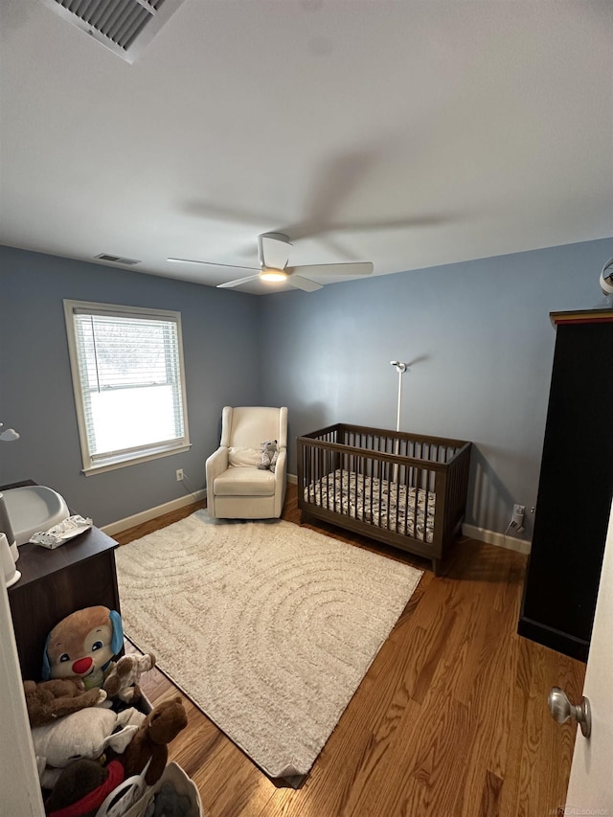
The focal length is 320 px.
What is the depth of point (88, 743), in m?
0.952
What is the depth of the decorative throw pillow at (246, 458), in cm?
338.5
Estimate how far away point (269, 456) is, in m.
3.324
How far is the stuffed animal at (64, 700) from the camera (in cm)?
100.8
